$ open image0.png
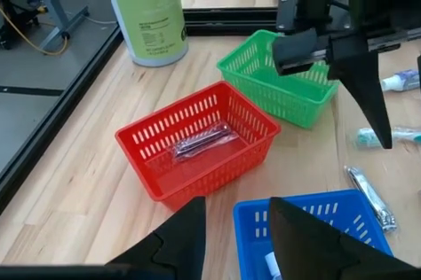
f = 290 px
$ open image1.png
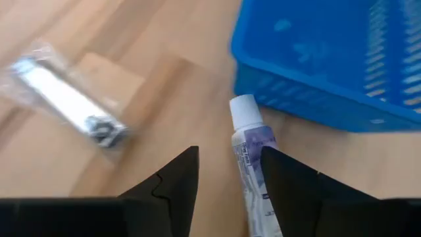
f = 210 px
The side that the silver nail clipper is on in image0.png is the right.
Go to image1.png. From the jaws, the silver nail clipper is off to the left as seen in the photo.
